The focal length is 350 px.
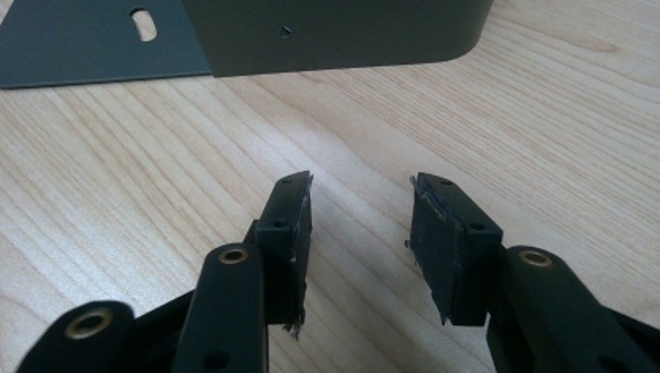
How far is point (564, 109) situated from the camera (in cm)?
13.3

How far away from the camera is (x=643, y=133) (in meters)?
0.13

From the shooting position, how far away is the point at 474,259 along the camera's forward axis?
0.223ft

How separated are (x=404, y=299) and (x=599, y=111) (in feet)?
0.35

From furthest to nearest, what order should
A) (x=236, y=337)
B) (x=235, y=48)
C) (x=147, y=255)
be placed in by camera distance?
(x=235, y=48)
(x=147, y=255)
(x=236, y=337)

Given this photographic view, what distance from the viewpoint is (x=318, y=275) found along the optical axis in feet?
0.35

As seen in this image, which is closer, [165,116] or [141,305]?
[141,305]

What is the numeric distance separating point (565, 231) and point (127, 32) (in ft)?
0.64

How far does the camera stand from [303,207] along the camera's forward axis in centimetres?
8.0

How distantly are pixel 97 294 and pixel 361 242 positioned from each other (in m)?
0.08

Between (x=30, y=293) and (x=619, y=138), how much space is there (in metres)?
0.21

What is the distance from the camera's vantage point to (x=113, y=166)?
0.411ft

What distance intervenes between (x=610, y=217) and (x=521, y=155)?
33mm

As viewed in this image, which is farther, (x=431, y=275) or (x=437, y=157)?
(x=437, y=157)

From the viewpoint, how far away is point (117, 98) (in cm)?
14.0

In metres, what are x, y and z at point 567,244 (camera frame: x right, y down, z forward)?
(0.076, 0.018, 0.109)

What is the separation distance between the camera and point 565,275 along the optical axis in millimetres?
58

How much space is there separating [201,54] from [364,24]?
7.1 cm

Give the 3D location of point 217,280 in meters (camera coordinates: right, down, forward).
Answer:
(-0.020, 0.017, 0.061)

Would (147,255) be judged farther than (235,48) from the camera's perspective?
No

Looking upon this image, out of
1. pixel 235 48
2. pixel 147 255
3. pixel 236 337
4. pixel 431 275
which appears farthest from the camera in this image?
pixel 235 48

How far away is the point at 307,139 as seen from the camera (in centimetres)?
12.9

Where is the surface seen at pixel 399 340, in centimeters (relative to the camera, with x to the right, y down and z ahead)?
(2.0, 4.4, 9.7)
